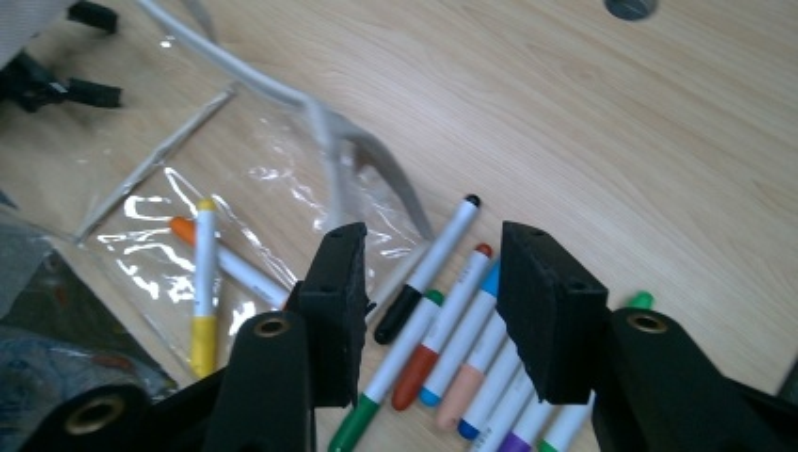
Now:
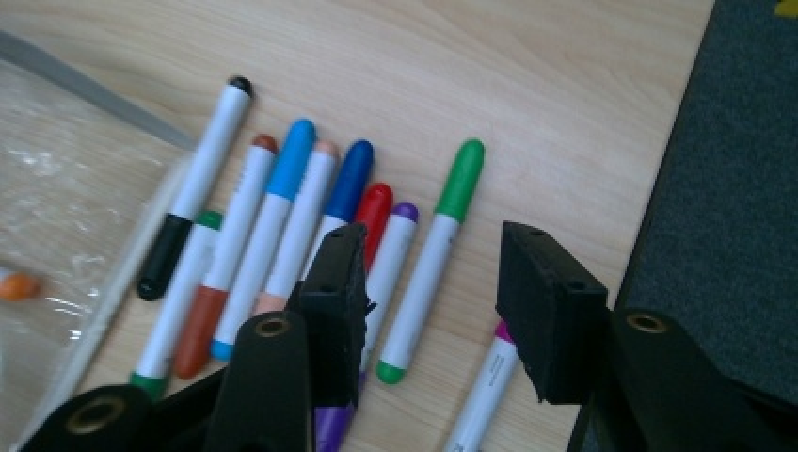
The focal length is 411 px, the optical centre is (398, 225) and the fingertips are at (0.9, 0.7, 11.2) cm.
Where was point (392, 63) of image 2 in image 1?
[588, 211]
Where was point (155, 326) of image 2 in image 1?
[382, 365]
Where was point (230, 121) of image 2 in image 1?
[462, 226]
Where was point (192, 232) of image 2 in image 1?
[421, 303]
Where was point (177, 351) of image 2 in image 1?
[395, 388]
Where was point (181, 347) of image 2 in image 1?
[399, 386]
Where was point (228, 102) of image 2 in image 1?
[464, 213]
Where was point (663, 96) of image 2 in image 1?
out of view
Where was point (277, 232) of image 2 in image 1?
[484, 321]
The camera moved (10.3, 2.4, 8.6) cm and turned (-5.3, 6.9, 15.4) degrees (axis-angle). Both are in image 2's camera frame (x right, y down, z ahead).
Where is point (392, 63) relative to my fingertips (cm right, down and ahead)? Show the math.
In image 1: (588, 211)
Lens distortion: small
With the camera's turn undone = (588, 211) rotated by (5.3, -6.9, -15.4) degrees = (518, 133)
Parallax in x = 518 - 392 = 126 px
Pixels from centre = 518 - 398 = 120 px
Depth = (focal length * move right - pixels from centre * move ahead) / parallax = (411 * 10.3 - 120 * 8.6) / 126 = (4233.3 - 1032) / 126 = 3201.3 / 126 = 25.4 cm
Right of the camera = (x - centre x) * depth / focal length = (392 - 398) * 25.4 / 411 = -0.4 cm
Down from the camera = (y - centre y) * depth / focal length = (63 - 225) * 25.4 / 411 = -10.0 cm
From the fingertips = (right, down, depth) - fingertips = (-0.4, -10.0, 25.4) - (0.9, 0.7, 11.2) = (-1.3, -10.7, 14.2) cm
Would closing now pinch that exact spot? no
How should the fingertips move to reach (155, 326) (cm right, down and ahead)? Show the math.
In image 1: (382, 365)
Lens distortion: small
With the camera's turn undone = (382, 365) rotated by (5.3, -6.9, -15.4) degrees = (366, 331)
Parallax in x = 366 - 155 = 211 px
Pixels from centre = 366 - 398 = -32 px
Depth = (focal length * move right - pixels from centre * move ahead) / parallax = (411 * 10.3 - (-32) * 8.6) / 211 = (4233.3 - (-275.2)) / 211 = 4508.5 / 211 = 21.4 cm
Right of the camera = (x - centre x) * depth / focal length = (155 - 398) * 21.4 / 411 = -12.7 cm
Down from the camera = (y - centre y) * depth / focal length = (326 - 225) * 21.4 / 411 = 5.3 cm
From the fingertips = (right, down, depth) - fingertips = (-12.7, 5.3, 21.4) - (0.9, 0.7, 11.2) = (-13.6, 4.6, 10.2) cm
Would closing now pinch that exact spot? no
